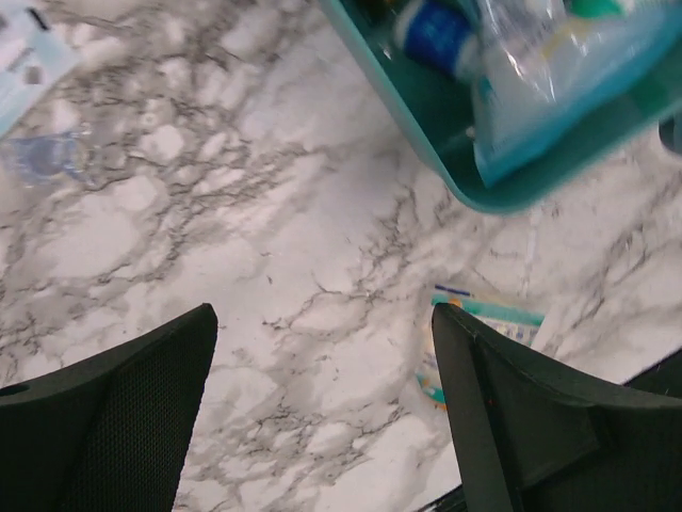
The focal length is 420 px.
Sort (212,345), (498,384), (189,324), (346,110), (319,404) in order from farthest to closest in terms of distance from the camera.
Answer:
(319,404) > (346,110) > (212,345) > (189,324) > (498,384)

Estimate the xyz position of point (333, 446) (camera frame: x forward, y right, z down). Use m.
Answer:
(0.352, -0.010, 0.156)

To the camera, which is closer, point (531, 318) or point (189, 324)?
point (189, 324)

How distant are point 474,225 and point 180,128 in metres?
0.210

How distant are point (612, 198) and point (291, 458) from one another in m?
0.320

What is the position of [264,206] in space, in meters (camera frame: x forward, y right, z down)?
(0.292, -0.056, -0.038)

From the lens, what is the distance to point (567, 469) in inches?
2.48

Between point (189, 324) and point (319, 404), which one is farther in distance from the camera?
point (319, 404)

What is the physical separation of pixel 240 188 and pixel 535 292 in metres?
0.224

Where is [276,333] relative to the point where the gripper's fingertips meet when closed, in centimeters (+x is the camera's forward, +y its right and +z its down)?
(17.2, -4.5, 3.7)

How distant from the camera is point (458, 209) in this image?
0.286 meters

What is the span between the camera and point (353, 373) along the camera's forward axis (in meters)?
0.330

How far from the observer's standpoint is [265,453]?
358 mm

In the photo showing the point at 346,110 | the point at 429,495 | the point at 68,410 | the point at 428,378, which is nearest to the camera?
the point at 68,410

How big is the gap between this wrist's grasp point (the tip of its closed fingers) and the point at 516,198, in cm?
8.9

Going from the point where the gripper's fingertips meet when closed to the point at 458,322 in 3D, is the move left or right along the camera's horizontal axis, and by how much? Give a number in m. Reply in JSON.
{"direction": "right", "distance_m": 0.040}

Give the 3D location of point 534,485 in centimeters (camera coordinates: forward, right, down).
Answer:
(7.4, 3.4, 4.0)

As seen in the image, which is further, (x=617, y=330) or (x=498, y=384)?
(x=617, y=330)

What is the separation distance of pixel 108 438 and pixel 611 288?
324mm

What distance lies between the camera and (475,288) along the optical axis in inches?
11.93

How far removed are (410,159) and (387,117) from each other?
0.101ft

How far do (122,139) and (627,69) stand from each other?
0.944 feet

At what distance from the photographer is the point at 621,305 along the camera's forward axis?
0.991ft

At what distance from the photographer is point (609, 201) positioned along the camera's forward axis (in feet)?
0.918

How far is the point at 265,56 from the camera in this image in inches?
10.32

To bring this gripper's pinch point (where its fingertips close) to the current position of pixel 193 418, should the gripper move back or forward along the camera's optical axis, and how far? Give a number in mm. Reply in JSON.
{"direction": "back", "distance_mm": 24}

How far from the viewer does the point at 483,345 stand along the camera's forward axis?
0.332ft
